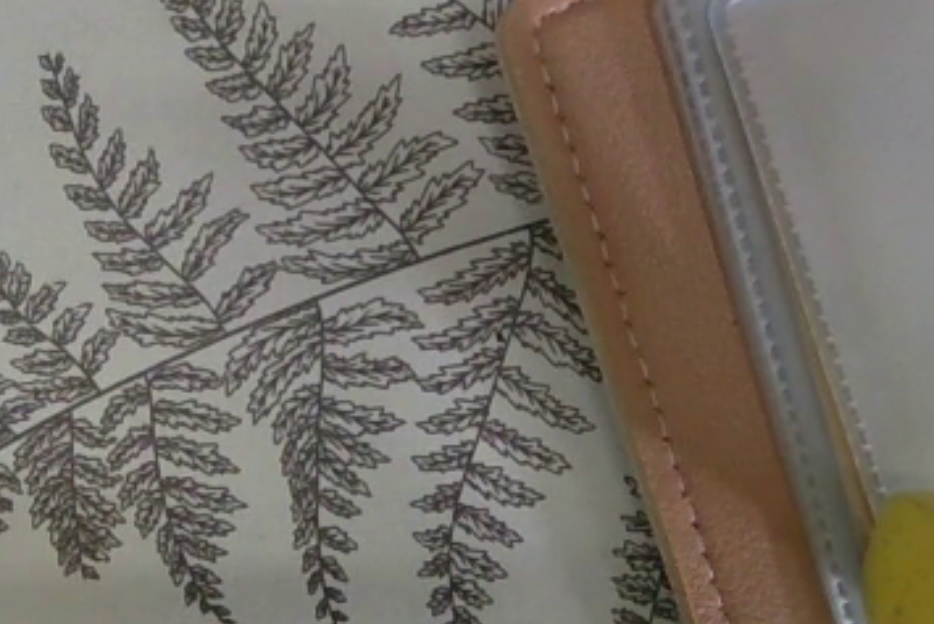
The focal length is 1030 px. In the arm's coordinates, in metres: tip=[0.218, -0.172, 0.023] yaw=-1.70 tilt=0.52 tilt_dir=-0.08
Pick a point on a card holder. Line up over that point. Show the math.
Card holder: pixel (732, 351)
Going straight down, the gripper lands at: (358, 526)
Error right in the picture ≈ 0.036 m
Error up in the picture ≈ 0.018 m
Picture right, in the arm's axes = (cos(yaw), sin(yaw)) = (cos(-1.70), sin(-1.70)) = (-0.129, -0.992)
Picture up, in the arm's axes = (-sin(yaw), cos(yaw)) = (0.992, -0.129)
Move = error right · picture right + error up · picture up = 0.036 · (-0.129, -0.992) + 0.018 · (0.992, -0.129) = (0.013, -0.038) m
Target = tip + move = (0.218, -0.172) + (0.013, -0.038) = (0.231, -0.210) m
Length of the move = √(0.013² + (-0.038)²) = 0.040 m
Already lined up (within 0.02 m)? 0.040 ≥ 0.02, so no
